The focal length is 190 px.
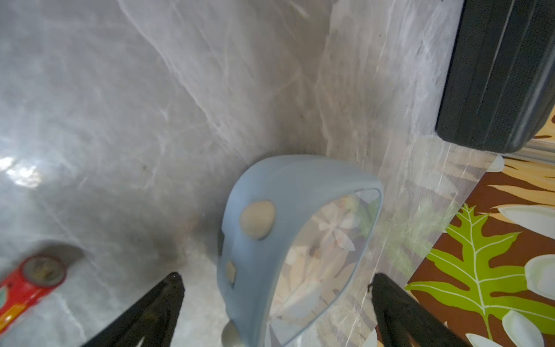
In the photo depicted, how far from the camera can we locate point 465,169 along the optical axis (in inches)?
13.17

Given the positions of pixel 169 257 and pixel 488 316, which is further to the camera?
pixel 488 316

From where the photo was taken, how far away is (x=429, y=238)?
36.0cm

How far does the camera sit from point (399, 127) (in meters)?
0.17

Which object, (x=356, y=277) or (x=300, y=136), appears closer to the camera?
(x=300, y=136)

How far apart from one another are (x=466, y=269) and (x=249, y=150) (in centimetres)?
53.8

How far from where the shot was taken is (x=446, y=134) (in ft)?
0.66

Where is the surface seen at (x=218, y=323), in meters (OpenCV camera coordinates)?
(-0.041, 0.099, 0.137)

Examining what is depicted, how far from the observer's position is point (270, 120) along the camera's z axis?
0.10m

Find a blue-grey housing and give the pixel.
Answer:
[285, 180]

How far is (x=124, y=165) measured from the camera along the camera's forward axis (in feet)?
0.25

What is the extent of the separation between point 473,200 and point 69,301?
676 mm

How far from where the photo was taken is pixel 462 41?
0.17 meters

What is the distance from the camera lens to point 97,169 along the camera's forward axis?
0.239 ft

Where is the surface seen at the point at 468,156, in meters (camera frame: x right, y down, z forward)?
(0.311, -0.025, 0.316)

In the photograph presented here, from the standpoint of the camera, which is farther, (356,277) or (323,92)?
(356,277)

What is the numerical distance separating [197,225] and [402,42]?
0.18 m
